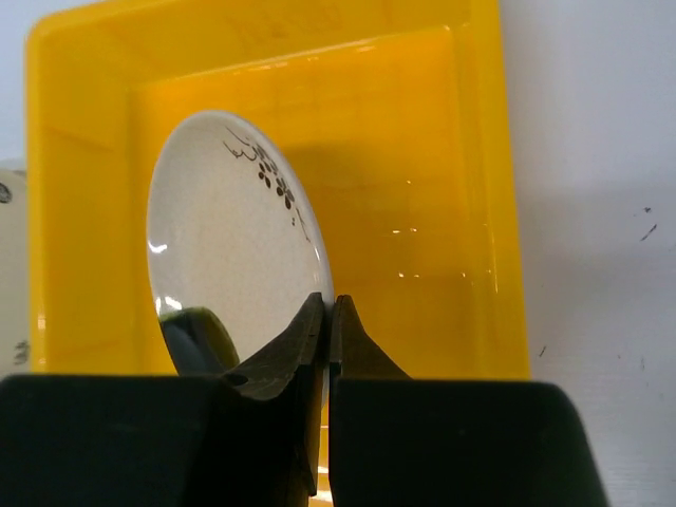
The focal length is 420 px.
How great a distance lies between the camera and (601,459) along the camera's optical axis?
0.686 ft

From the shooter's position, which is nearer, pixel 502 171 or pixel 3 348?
pixel 502 171

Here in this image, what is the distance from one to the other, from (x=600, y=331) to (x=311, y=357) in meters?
0.19

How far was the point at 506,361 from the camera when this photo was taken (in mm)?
165

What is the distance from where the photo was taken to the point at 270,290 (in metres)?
0.17

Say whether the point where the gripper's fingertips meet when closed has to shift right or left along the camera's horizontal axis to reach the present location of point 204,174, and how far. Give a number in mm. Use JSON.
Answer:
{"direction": "left", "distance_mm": 59}

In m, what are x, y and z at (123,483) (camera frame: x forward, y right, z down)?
(0.029, -0.016, 0.016)

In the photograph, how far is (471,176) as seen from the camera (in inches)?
8.81

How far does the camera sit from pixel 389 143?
0.24 m

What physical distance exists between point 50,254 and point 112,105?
0.10 meters

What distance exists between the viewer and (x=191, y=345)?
0.21 meters

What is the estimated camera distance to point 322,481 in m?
0.07

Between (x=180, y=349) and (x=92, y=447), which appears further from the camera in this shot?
(x=180, y=349)

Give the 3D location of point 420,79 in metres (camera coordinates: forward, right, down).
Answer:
(0.235, 0.042, -0.097)

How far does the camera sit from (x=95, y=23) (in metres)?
0.22

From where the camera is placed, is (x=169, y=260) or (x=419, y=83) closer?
(x=169, y=260)

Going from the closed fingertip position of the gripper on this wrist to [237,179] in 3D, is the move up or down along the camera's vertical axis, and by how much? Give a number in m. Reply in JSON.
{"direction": "up", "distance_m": 0.049}

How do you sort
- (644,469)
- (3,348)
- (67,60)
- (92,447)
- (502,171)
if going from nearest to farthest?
(92,447) → (502,171) → (644,469) → (67,60) → (3,348)

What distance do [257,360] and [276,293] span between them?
0.09 m

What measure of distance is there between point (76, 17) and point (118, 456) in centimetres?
27.0

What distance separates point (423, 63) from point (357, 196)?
8.4cm

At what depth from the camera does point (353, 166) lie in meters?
0.24

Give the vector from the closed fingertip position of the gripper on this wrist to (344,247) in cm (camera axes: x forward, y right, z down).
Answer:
(9.1, 0.4, -2.1)

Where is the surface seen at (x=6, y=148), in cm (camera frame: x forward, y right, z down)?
(30.3, -25.2, -7.5)

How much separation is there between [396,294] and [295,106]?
128mm

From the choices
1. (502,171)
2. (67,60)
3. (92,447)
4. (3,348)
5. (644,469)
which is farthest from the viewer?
(3,348)

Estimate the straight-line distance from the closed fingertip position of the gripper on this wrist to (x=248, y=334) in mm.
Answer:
64
